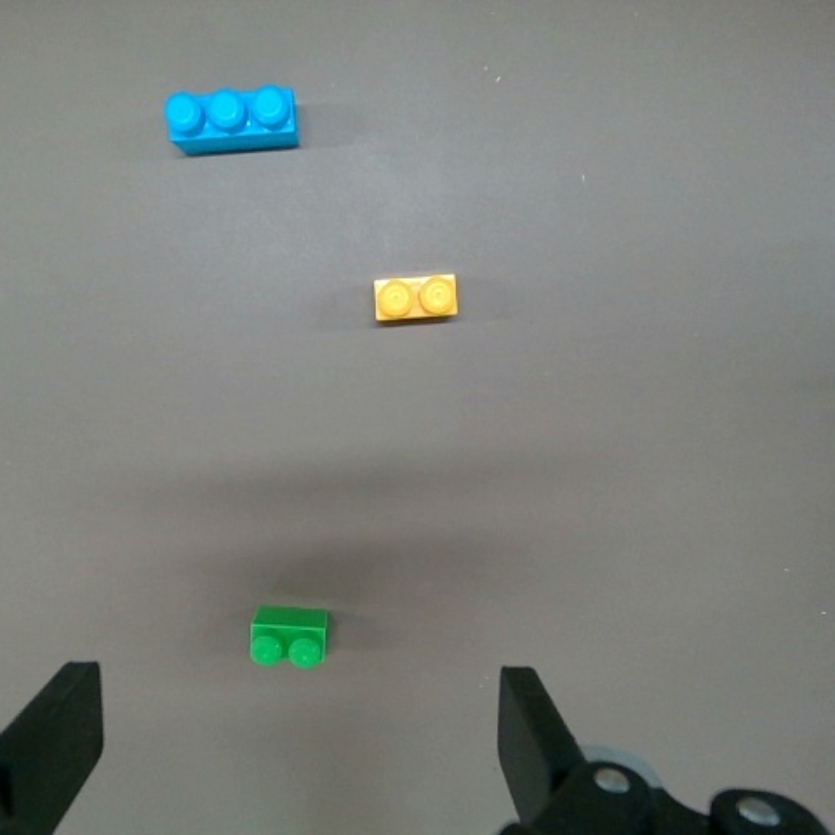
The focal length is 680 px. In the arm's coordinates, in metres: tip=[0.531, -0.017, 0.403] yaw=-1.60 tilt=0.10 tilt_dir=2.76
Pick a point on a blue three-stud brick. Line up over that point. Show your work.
Blue three-stud brick: at (227, 120)
Where the gripper would land: (351, 408)
Gap right in the picture ≈ -0.085 m
Gap up in the picture ≈ 0.222 m
Picture right, in the arm's axes = (cos(yaw), sin(yaw)) = (cos(-1.60), sin(-1.60)) = (-0.029, -1.000)
Picture up, in the arm's axes = (-sin(yaw), cos(yaw)) = (1.000, -0.029)
Move = gap right × picture right + gap up × picture up = -0.085 × (-0.029, -1.000) + 0.222 × (1.000, -0.029) = (0.224, 0.079) m
Target = tip + move = (0.531, -0.017) + (0.224, 0.079) = (0.755, 0.062) m
Distance to move = √(0.224² + 0.079²) = 0.238 m
Lined up to begin with (within 0.02 m)? 0.238 ≥ 0.02, so no
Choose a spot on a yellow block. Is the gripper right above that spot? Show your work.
Yellow block: at (428, 296)
Where the gripper would land: (351, 408)
Gap right in the picture ≈ 0.062 m
Gap up in the picture ≈ 0.092 m
Picture right, in the arm's axes = (cos(yaw), sin(yaw)) = (cos(-1.60), sin(-1.60)) = (-0.029, -1.000)
Picture up, in the arm's axes = (-sin(yaw), cos(yaw)) = (1.000, -0.029)
Move = gap right × picture right + gap up × picture up = 0.062 × (-0.029, -1.000) + 0.092 × (1.000, -0.029) = (0.090, -0.065) m
Target = tip + move = (0.531, -0.017) + (0.090, -0.065) = (0.621, -0.082) m
Distance to move = √(0.090² + (-0.065)²) = 0.111 m
Lined up (within 0.02 m)? 0.111 ≥ 0.02, so no
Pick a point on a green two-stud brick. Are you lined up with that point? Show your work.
Green two-stud brick: at (289, 634)
Where the gripper would land: (351, 408)
Gap right in the picture ≈ -0.055 m
Gap up in the picture ≈ -0.186 m
Picture right, in the arm's axes = (cos(yaw), sin(yaw)) = (cos(-1.60), sin(-1.60)) = (-0.029, -1.000)
Picture up, in the arm's axes = (-sin(yaw), cos(yaw)) = (1.000, -0.029)
Move = gap right × picture right + gap up × picture up = -0.055 × (-0.029, -1.000) + (-0.186) × (1.000, -0.029) = (-0.184, 0.060) m
Target = tip + move = (0.531, -0.017) + (-0.184, 0.060) = (0.347, 0.043) m
Distance to move = √((-0.184)² + 0.060²) = 0.194 m
Lined up (within 0.02 m)? 0.194 ≥ 0.02, so no
